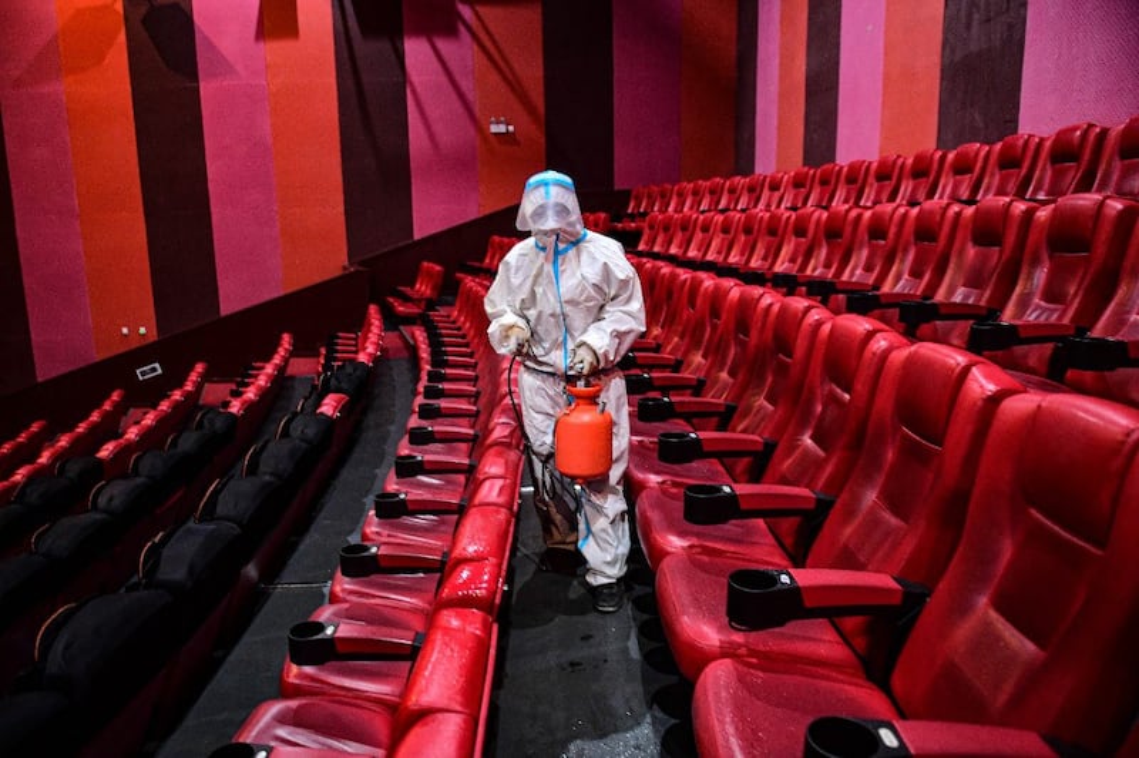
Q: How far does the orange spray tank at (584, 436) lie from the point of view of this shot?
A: 135.6in
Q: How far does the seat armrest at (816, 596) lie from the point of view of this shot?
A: 94.0in
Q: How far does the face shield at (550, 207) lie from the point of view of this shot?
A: 147.4in
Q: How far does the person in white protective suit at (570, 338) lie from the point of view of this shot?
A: 152.4in
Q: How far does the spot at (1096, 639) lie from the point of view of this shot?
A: 80.5in
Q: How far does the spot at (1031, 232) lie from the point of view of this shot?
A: 158.8in
